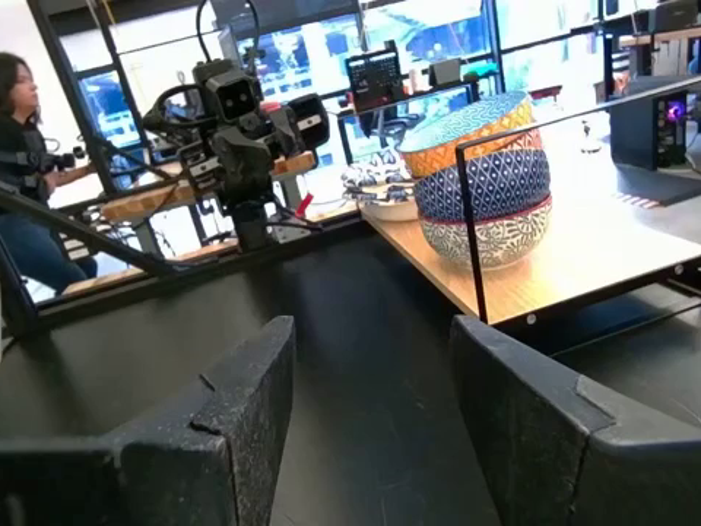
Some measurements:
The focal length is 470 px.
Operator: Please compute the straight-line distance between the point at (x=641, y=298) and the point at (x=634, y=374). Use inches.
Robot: about 4.3in
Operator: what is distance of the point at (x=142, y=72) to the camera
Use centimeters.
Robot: about 285.2cm
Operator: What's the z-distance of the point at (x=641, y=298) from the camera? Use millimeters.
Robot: about 405mm
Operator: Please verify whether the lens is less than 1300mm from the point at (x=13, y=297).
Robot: yes
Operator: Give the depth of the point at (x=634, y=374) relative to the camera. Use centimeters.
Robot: about 32.3cm
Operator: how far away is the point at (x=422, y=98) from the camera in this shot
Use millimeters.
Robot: about 3342mm
